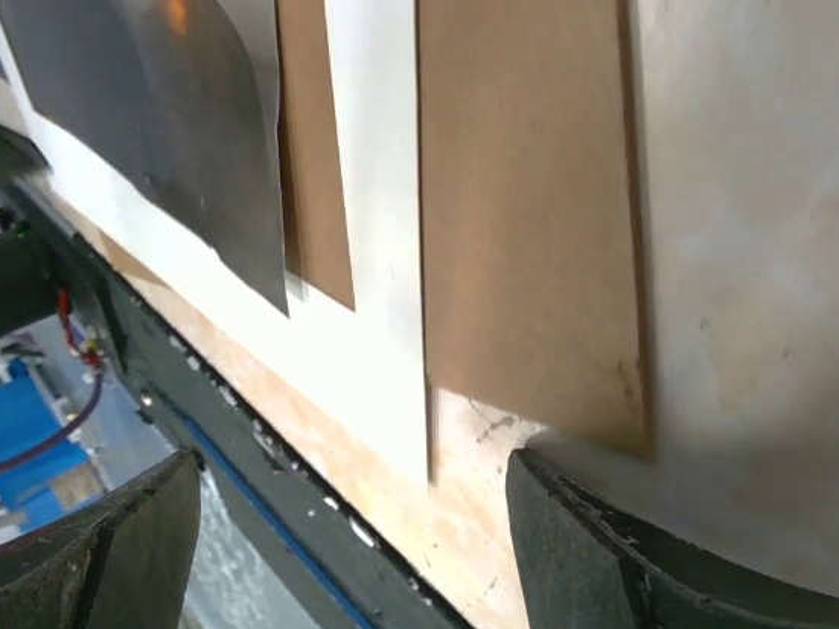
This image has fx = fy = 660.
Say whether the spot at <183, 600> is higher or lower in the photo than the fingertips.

lower

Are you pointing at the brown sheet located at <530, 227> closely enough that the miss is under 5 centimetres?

no

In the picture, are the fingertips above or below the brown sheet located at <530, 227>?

below

